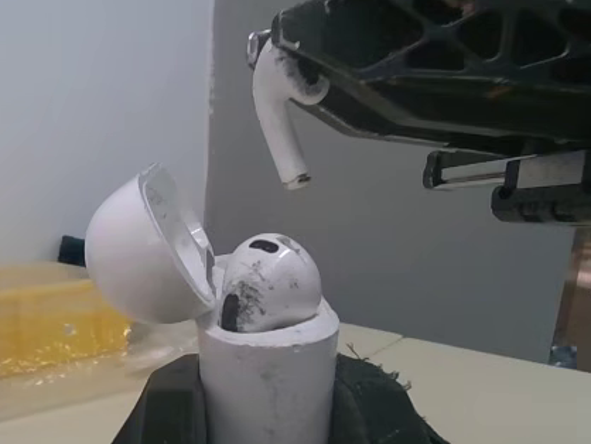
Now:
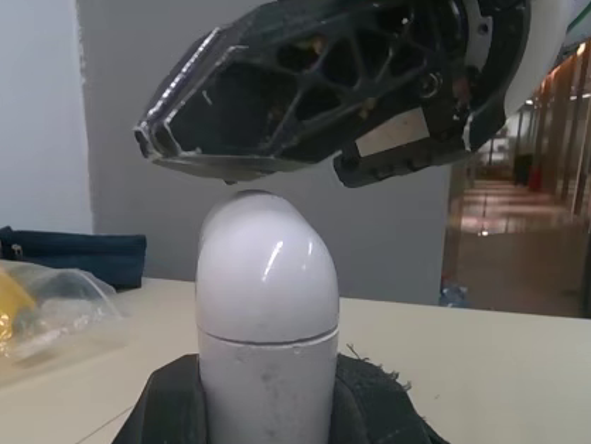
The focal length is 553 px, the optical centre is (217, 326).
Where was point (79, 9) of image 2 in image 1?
[214, 45]
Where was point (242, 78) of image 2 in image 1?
moved
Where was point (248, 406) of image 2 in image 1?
moved
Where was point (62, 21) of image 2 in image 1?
[198, 56]
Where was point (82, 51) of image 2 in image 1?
[212, 84]
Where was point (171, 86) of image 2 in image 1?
moved
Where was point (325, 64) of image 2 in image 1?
moved
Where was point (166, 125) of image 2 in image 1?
moved
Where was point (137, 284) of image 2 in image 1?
hidden
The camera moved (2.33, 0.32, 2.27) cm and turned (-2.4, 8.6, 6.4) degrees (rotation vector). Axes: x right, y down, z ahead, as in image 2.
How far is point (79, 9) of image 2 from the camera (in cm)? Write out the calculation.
Same point in image 1: (214, 45)
Lens distortion: too large to triangulate
Depth by eye ≈ 84.6 cm
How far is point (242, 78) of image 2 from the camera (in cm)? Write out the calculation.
Same point in image 1: it moved, so can't triangulate
Depth by eye ≈ 9.2 cm
